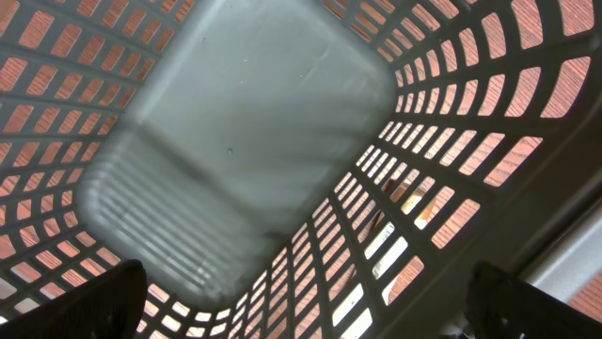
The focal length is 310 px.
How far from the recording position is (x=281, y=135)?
13.57 inches

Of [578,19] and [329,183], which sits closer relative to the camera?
[578,19]

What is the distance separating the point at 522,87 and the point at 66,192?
0.42 m

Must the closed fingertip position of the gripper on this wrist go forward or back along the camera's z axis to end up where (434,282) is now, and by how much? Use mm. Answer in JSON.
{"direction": "forward", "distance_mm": 33}

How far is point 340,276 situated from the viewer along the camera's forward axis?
20.3 cm

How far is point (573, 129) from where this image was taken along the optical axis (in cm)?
11.7

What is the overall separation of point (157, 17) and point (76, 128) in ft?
0.43

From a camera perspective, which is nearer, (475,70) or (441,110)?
(475,70)

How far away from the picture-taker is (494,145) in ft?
0.50

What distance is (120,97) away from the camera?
314 millimetres

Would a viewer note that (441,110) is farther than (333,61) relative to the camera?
No

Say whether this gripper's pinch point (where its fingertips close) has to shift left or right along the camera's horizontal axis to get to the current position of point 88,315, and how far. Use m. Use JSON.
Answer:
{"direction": "left", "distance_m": 0.049}

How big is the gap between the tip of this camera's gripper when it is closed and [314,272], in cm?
15.5

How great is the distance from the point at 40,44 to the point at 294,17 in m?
0.22

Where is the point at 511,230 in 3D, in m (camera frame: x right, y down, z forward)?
(0.077, 0.022, 0.112)

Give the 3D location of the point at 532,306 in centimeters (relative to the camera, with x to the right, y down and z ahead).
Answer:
(5.1, 3.0, 6.7)

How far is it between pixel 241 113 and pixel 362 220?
19.0cm

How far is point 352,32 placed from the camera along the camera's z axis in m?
0.32

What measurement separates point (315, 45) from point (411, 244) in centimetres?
24.7

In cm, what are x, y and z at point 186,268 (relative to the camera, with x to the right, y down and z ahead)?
(-14.1, 12.0, 37.0)

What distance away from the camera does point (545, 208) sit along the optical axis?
0.11m

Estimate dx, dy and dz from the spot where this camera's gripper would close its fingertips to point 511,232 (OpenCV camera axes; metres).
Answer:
(0.078, -0.011, 0.016)

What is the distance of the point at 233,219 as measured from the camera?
36.1 cm

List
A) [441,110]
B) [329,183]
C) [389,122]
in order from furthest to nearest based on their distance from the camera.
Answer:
[329,183] > [389,122] > [441,110]

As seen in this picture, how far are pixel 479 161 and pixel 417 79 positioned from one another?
14.3 centimetres

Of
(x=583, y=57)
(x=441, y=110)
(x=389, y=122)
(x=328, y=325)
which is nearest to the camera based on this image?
(x=583, y=57)

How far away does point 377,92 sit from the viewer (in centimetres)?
33.5
